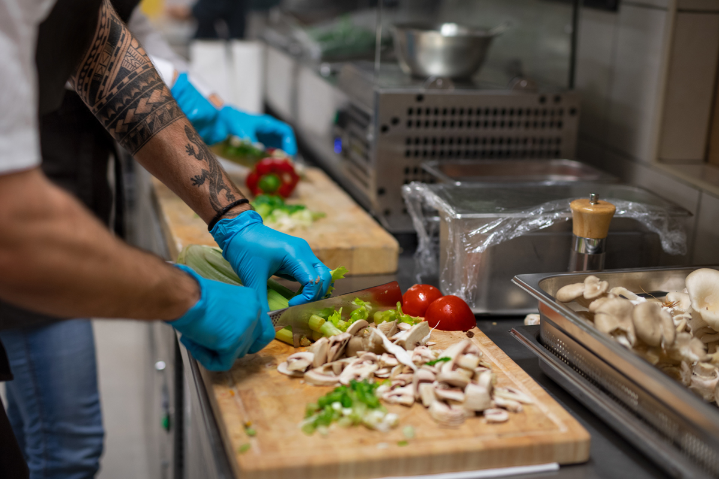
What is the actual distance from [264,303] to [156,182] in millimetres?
1054

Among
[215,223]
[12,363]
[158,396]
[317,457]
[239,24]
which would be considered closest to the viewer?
[317,457]

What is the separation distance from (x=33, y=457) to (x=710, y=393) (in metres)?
1.52

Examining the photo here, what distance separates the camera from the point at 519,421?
2.81 feet

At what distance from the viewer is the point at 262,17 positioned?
14.0 feet

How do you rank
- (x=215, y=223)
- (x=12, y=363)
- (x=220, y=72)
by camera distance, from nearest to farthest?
(x=215, y=223), (x=12, y=363), (x=220, y=72)

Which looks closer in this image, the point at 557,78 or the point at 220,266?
the point at 220,266

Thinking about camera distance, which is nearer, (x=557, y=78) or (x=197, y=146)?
(x=197, y=146)

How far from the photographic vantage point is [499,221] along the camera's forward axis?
1.23 metres

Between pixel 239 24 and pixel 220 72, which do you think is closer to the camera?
pixel 220 72

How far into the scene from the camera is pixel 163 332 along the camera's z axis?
1.87 m

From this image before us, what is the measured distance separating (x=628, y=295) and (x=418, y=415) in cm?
39

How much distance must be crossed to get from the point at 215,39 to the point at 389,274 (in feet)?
11.0

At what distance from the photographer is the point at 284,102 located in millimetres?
2807

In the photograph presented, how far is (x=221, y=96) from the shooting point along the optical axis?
3031 mm

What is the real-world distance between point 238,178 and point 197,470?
110 centimetres

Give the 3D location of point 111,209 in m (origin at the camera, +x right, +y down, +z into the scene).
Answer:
(-0.71, -0.09, 1.91)

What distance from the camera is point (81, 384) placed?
1648mm

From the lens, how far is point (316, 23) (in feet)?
9.29

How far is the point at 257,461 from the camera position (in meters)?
0.76

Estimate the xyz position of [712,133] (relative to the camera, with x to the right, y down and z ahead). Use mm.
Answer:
(829, -250, 1572)

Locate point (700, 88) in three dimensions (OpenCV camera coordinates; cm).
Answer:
(79, -35, 154)

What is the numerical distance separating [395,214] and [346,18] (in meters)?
1.35
